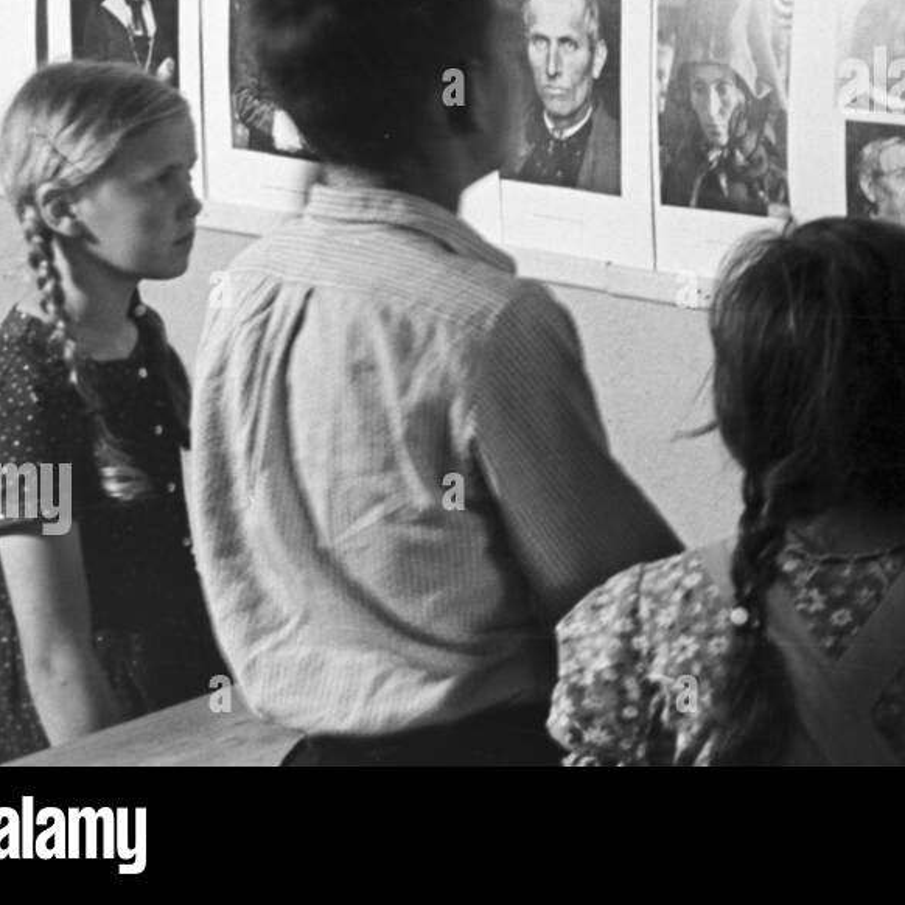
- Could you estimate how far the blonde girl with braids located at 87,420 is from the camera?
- 306.9 cm
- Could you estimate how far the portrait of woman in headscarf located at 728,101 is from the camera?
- 282.5 cm
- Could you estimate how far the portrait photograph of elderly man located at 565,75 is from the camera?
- 286.2 cm
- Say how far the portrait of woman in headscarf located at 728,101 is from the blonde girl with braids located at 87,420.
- 70.0 cm
